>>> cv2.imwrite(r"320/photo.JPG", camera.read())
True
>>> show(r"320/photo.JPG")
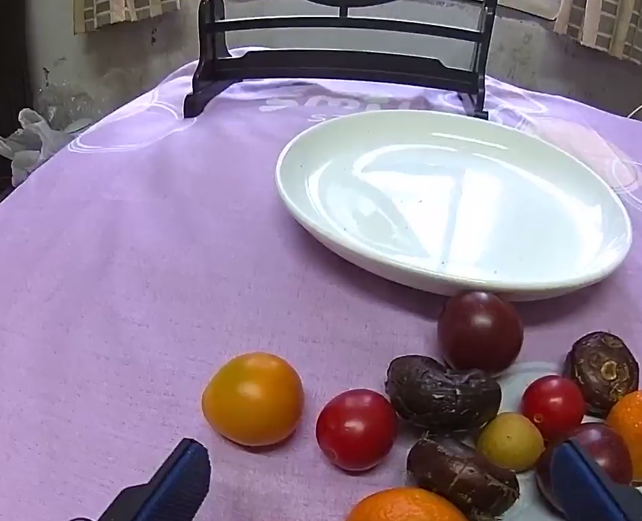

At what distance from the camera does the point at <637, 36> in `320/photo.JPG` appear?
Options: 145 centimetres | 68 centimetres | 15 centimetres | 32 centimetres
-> 68 centimetres
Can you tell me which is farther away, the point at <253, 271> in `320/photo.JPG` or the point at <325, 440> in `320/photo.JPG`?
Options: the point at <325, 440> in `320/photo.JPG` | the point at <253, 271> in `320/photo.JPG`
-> the point at <253, 271> in `320/photo.JPG`
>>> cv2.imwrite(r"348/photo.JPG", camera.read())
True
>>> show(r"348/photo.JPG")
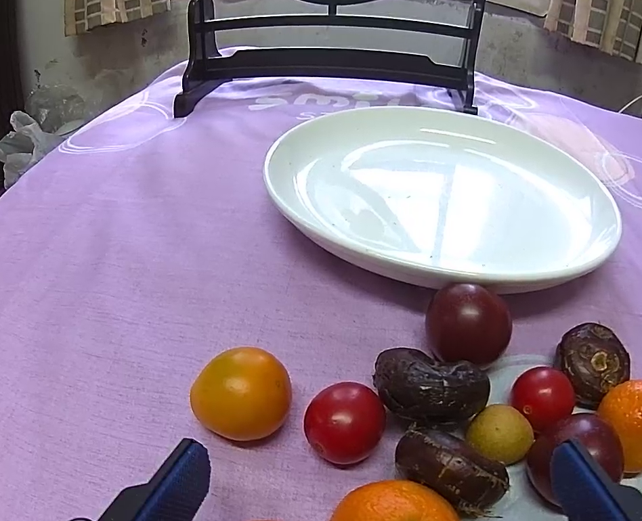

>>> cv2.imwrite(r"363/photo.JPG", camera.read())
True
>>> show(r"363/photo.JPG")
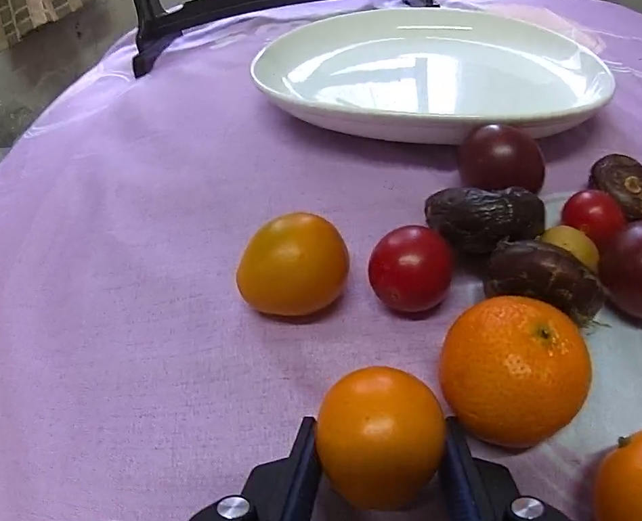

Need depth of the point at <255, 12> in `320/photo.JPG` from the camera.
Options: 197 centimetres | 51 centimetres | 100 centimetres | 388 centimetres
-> 100 centimetres
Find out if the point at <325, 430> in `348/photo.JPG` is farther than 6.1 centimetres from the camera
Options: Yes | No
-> Yes
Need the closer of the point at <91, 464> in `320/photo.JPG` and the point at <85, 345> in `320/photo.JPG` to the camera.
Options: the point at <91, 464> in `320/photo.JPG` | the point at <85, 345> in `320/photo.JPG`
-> the point at <91, 464> in `320/photo.JPG`
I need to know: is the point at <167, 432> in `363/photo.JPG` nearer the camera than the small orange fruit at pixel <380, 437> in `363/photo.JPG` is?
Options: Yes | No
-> No
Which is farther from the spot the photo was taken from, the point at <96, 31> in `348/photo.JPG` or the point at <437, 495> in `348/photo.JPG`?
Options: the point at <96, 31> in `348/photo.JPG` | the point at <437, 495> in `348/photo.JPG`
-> the point at <96, 31> in `348/photo.JPG`
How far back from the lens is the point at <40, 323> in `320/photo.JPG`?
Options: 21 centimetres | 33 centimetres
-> 21 centimetres
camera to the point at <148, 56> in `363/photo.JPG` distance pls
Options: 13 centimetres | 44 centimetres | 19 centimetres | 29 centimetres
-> 44 centimetres
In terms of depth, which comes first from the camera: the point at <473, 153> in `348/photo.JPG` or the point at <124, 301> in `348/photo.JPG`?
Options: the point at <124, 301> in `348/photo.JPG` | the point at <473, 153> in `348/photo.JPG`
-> the point at <124, 301> in `348/photo.JPG`
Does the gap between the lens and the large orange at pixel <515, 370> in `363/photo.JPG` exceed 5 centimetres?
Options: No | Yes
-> Yes
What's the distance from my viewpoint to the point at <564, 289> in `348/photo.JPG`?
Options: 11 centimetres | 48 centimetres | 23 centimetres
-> 23 centimetres
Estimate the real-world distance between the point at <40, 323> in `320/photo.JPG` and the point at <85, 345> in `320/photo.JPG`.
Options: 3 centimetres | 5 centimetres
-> 5 centimetres
